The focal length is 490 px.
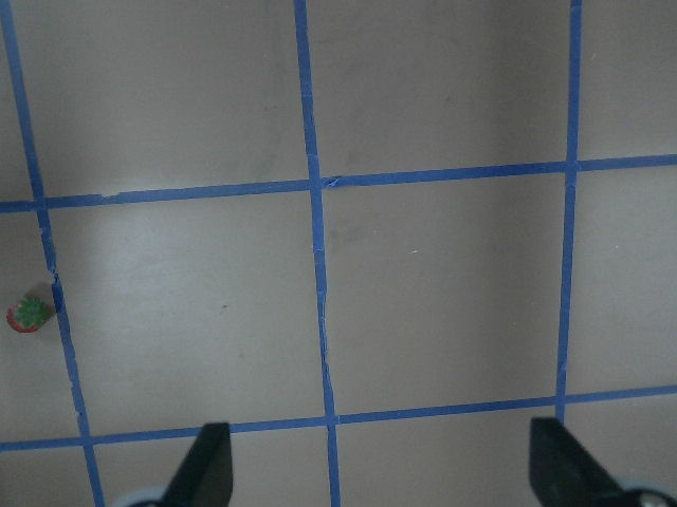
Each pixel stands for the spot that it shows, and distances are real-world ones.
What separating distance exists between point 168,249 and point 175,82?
14.6cm

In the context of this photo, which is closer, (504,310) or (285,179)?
(285,179)

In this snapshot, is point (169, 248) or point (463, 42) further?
point (169, 248)

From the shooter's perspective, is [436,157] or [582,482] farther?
[436,157]

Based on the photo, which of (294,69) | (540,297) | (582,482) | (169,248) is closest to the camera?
(582,482)

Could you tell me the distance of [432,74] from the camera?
0.425 m

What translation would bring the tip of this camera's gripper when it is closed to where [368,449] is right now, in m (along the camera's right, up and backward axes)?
(0.017, -0.144, -0.348)

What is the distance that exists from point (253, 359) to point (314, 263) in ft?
0.372

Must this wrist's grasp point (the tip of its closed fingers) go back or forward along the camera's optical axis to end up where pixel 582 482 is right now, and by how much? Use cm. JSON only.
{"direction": "back", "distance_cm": 4.7}

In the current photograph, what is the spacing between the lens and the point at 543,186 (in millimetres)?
453

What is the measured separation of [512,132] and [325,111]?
0.168 metres

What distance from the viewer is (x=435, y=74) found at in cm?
42.5

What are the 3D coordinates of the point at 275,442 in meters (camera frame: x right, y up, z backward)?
(-0.066, -0.191, -0.501)

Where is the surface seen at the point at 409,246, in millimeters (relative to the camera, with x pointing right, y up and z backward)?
(65, 8, -460)

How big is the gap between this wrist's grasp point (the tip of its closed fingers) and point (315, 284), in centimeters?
30.7

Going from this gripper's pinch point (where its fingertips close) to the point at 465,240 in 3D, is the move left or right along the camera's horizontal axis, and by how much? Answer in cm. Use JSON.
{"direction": "right", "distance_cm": 10.6}

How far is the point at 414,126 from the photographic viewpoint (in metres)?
0.434

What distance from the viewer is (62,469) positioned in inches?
19.50

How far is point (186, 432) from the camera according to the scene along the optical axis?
0.493m

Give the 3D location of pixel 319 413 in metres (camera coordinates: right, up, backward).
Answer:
(-0.020, -0.160, -0.496)

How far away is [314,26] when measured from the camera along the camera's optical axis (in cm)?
41.1

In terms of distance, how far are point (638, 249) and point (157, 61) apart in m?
0.471

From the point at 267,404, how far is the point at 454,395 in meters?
0.189

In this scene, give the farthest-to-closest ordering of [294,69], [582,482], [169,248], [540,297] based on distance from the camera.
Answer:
[540,297]
[169,248]
[294,69]
[582,482]

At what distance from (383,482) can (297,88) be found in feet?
1.325

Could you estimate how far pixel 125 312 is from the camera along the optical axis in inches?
18.11

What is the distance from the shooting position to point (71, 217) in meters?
0.436
